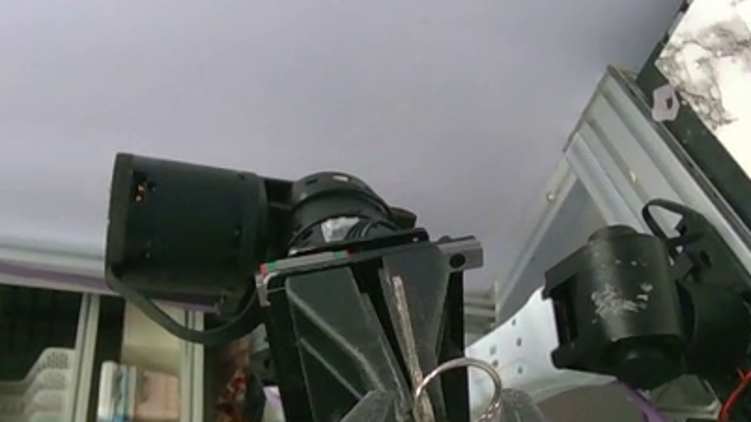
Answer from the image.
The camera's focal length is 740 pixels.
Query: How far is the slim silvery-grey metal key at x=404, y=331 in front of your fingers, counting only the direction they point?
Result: Approx. 0.05 m.
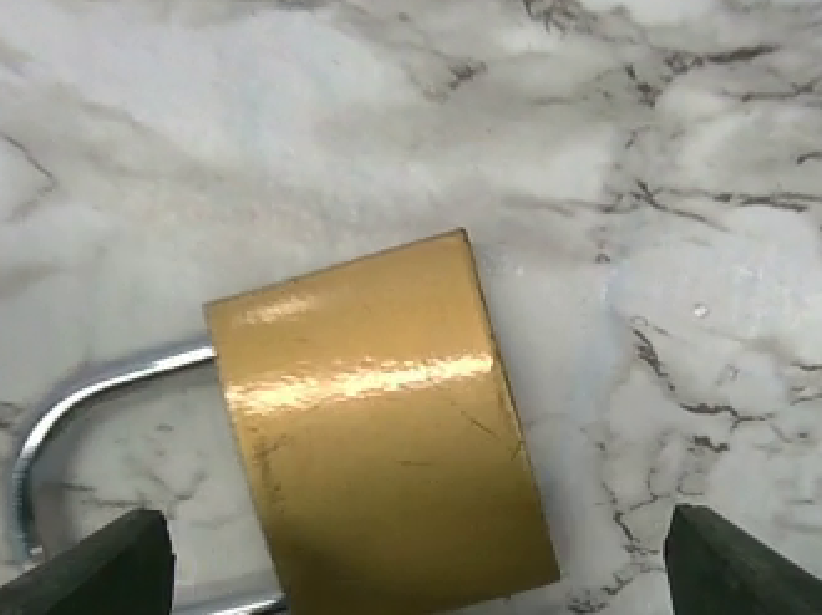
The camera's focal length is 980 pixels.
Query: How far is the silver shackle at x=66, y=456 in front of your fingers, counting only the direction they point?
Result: Approx. 0.04 m.
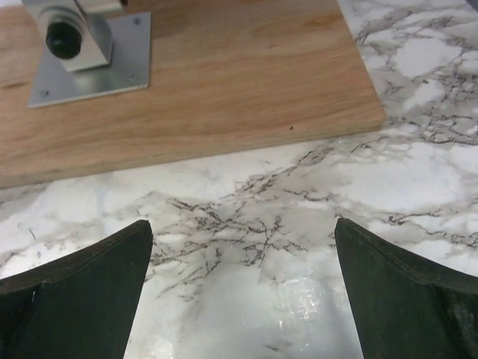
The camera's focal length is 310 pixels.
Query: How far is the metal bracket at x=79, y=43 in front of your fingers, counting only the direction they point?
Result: Approx. 0.15 m.
